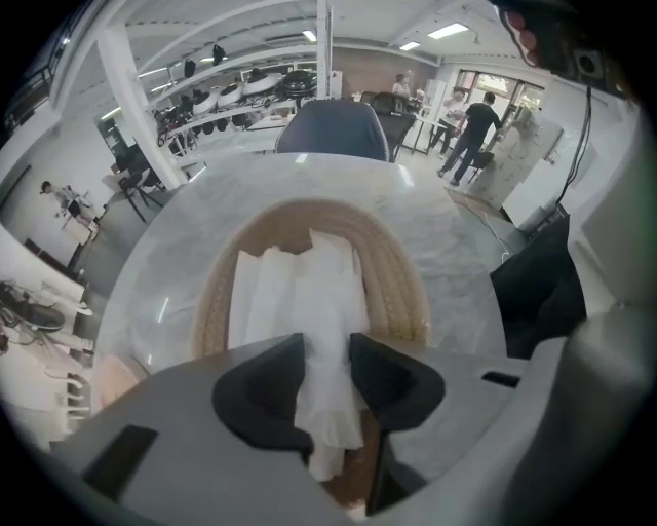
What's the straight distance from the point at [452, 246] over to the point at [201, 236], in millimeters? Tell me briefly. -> Close to 409 mm.
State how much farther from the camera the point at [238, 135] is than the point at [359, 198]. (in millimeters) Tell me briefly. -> Something like 1305 mm.
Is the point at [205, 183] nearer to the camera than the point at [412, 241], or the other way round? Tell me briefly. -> It's the point at [412, 241].
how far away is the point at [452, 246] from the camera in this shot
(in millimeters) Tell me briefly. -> The camera is 209 mm from the point at [452, 246].
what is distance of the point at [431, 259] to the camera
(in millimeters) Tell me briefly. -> The point at [431, 259] sits about 195 mm away.
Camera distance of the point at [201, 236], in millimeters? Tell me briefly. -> Around 215 mm.
